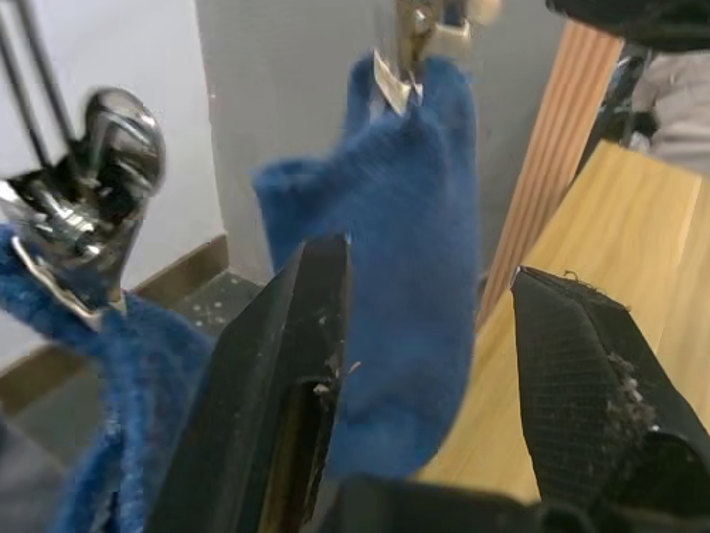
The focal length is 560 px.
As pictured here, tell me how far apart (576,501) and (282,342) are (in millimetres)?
41

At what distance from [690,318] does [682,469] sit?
36.1 centimetres

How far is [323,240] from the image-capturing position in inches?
3.73

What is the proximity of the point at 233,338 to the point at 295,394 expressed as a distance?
0.01 m

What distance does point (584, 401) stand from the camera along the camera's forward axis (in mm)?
72

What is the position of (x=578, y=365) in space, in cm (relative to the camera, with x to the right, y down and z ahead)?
(3.1, 1.4, 7.5)

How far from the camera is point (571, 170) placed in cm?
47.5

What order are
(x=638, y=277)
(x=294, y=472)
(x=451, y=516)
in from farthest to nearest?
(x=638, y=277) > (x=294, y=472) > (x=451, y=516)

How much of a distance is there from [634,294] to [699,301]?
0.04 m

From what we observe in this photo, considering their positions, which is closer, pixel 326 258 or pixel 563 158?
pixel 326 258

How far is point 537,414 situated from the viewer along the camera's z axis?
8.5cm

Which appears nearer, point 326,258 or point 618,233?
point 326,258

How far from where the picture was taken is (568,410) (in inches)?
2.97

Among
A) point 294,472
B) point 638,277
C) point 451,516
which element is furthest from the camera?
point 638,277

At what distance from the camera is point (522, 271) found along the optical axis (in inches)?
4.17

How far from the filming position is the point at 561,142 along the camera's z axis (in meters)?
0.46

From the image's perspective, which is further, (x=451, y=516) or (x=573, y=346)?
(x=573, y=346)

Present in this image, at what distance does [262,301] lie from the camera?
0.08 m

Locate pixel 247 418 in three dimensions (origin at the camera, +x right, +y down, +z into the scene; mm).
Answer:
(-12, 16, 62)

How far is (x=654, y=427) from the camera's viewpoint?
60 millimetres

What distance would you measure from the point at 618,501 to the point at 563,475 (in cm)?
1.0

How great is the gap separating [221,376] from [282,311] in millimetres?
12

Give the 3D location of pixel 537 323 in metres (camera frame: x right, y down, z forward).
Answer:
(0.030, 0.010, 0.090)
